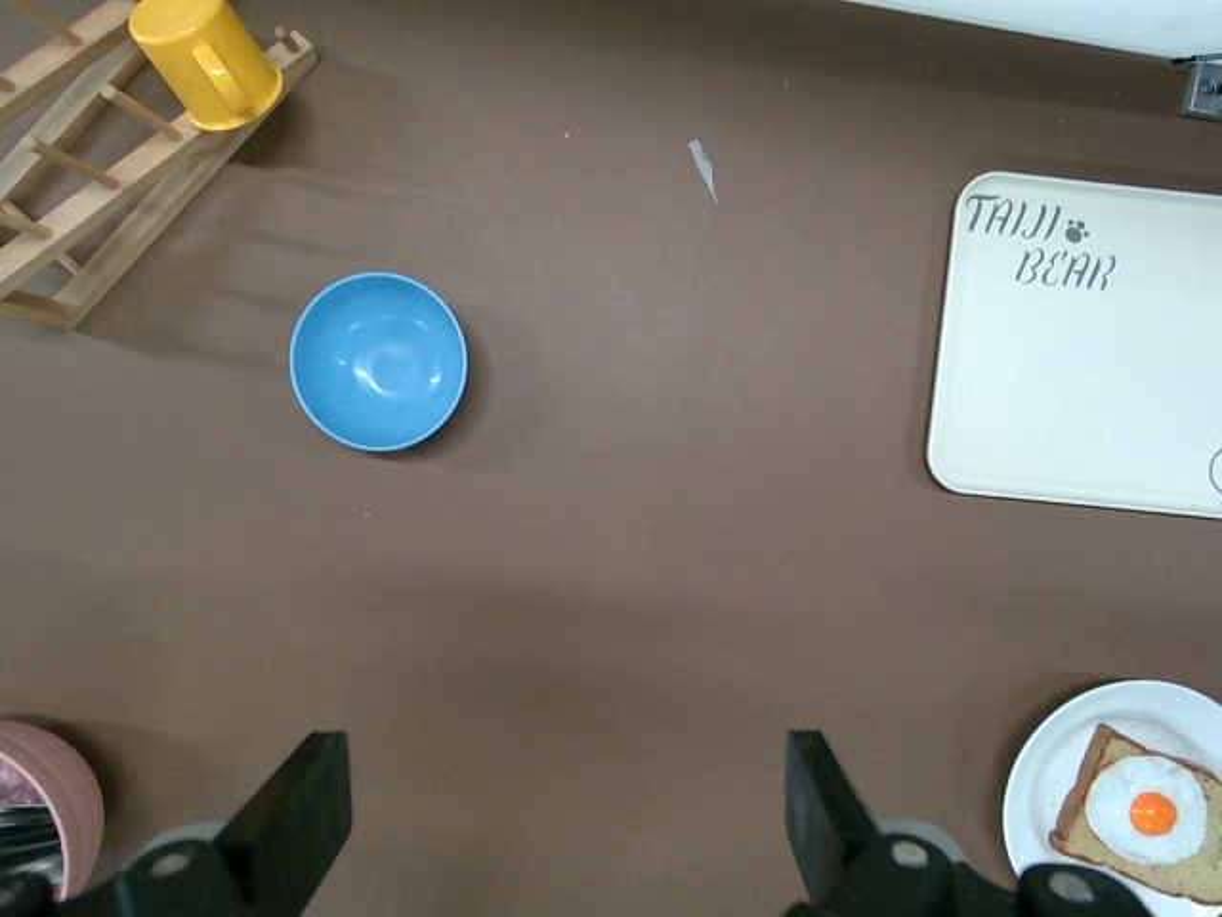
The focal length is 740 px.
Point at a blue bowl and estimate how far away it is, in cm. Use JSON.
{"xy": [379, 362], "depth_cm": 59.6}
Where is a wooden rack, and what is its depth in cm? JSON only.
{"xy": [77, 213], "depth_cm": 52.5}
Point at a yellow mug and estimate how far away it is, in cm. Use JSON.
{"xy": [201, 58], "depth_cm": 48.8}
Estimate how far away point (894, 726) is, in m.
0.630
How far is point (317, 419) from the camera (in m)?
0.561
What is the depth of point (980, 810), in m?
0.634
